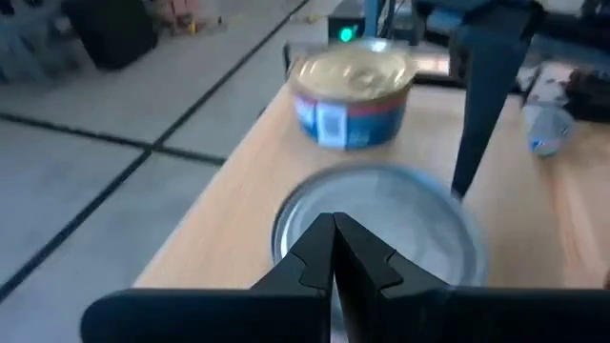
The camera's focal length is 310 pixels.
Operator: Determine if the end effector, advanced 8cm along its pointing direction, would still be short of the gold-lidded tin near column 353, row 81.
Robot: Yep
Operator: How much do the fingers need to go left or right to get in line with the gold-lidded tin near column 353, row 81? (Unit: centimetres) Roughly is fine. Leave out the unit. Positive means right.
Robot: 2
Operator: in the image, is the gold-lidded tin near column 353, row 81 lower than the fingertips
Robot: Nope
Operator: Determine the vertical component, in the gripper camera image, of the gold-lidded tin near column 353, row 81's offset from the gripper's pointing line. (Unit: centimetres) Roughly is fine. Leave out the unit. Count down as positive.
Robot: -4
